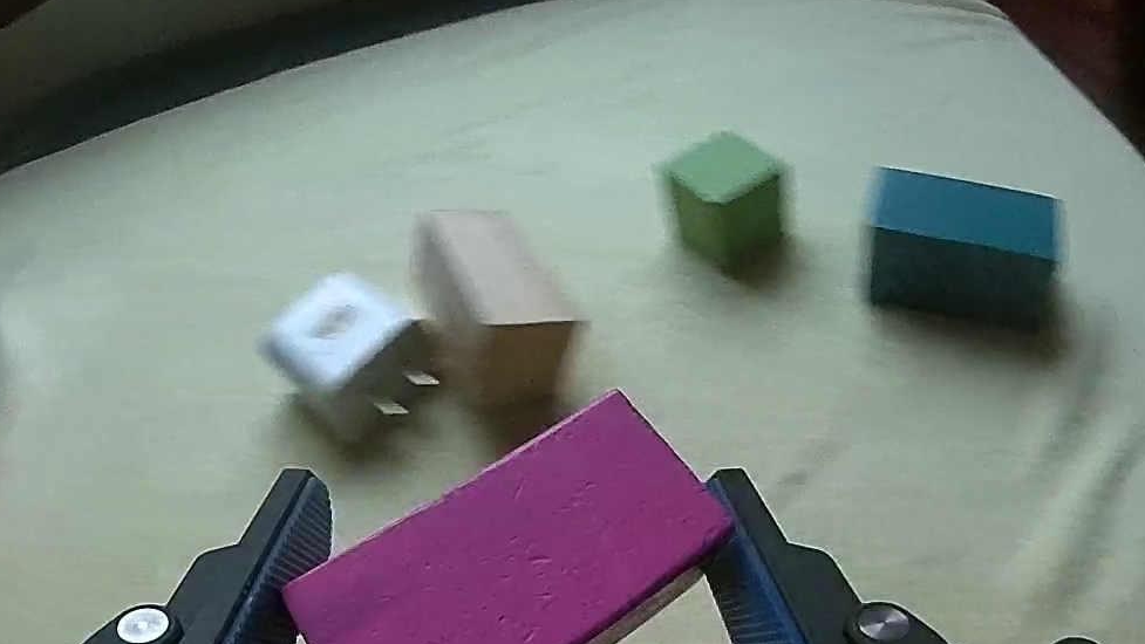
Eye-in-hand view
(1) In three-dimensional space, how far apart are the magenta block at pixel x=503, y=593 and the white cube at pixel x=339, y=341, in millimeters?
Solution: They're about 117 millimeters apart.
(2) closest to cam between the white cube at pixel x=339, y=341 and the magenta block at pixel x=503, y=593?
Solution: The magenta block is nearer.
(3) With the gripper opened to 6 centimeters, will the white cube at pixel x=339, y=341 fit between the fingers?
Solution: yes
